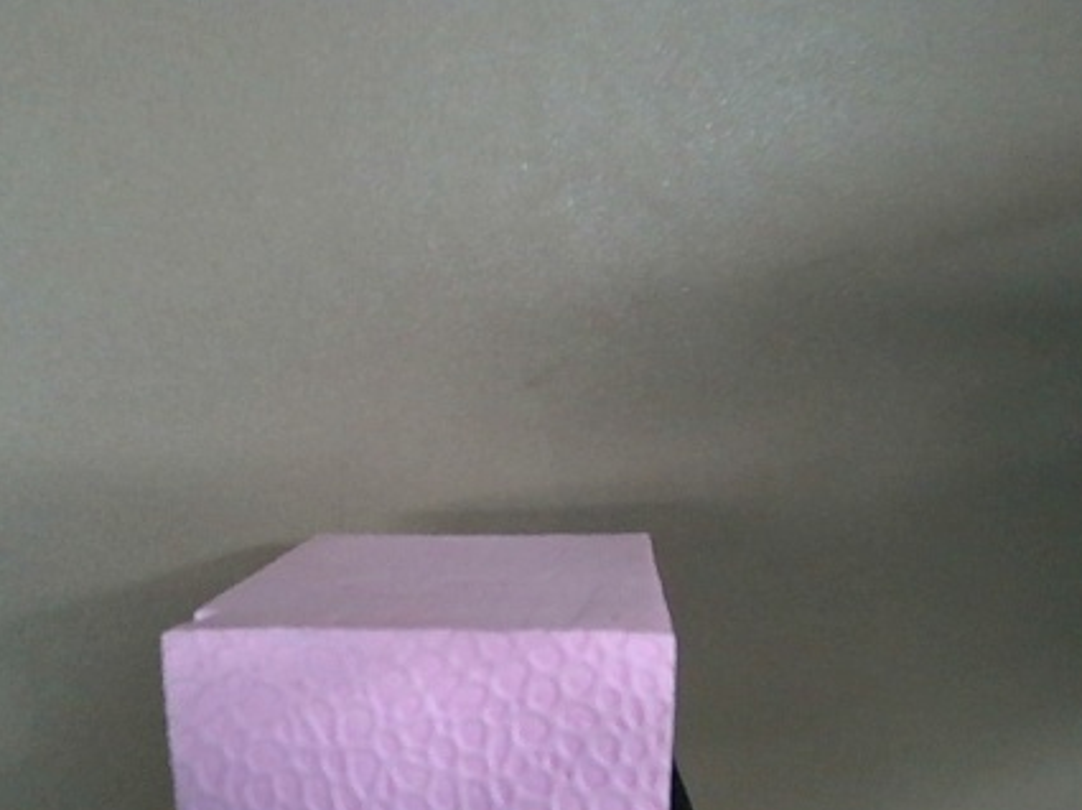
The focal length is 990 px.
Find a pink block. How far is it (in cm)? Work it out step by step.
Pixel: (421, 727)
Opposite edges: (176, 793), (668, 793)
Size in the image = 668 − 176 = 492 px
Physical size ≈ 5.9 cm
Distance = focal length × physical size / size in the image = 990 × 5.9 / 492 = 11.9 cm
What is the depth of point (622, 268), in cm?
20.6
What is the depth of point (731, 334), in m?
0.212
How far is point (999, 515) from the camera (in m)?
0.228
